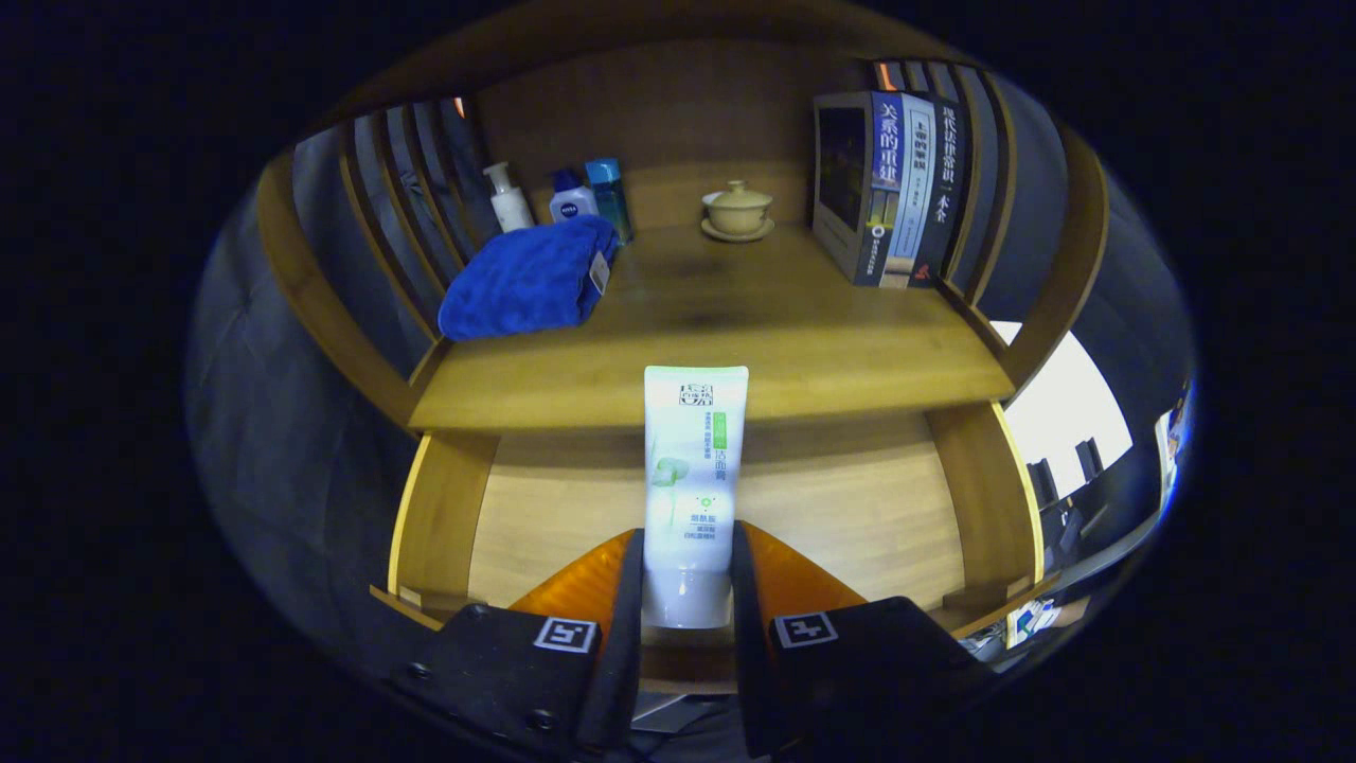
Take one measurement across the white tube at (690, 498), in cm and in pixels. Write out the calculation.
Actual span ≈ 3.5 cm
Edges: (646, 498), (736, 499)
Span in the image = √((736 − 646)² + (499 − 498)²) = 90 px
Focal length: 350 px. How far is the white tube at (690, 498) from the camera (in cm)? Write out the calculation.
Depth = focal length × actual span ÷ span in the image = 350 × 3.5 ÷ 90 = 13.6 cm
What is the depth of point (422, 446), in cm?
26.0
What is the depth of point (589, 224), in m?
0.336
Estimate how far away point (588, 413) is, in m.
0.243
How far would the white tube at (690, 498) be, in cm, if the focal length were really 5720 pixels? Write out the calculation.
Depth = focal length × actual span ÷ span in the image = 5720 × 3.5 ÷ 90 = 222.4 cm
